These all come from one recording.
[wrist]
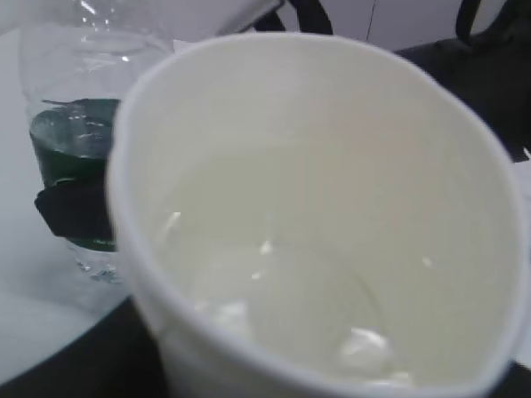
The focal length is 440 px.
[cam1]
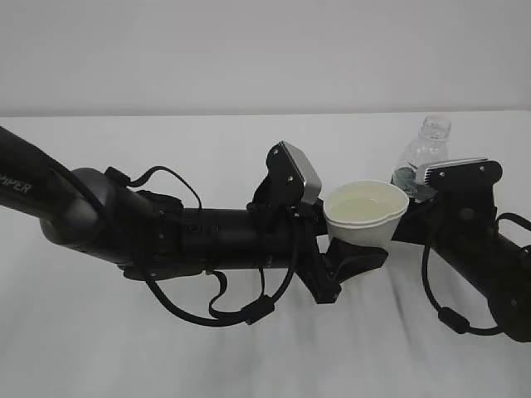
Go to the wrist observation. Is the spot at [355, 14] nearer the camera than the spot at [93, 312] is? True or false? false
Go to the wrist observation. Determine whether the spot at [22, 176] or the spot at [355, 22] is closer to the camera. spot at [22, 176]
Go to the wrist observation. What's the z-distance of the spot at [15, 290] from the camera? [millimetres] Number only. 225
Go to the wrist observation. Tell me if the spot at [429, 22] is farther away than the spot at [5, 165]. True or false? true
